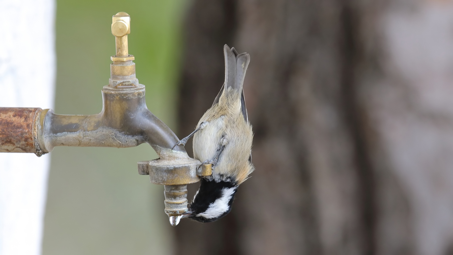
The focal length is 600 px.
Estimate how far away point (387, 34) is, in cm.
45.9
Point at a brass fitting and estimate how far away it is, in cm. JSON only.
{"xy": [122, 55], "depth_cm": 33.6}
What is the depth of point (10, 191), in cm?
39.7
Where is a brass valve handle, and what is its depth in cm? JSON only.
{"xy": [121, 33], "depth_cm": 32.3}
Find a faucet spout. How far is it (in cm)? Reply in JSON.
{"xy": [110, 125], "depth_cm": 34.1}
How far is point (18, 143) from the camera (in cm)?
32.8
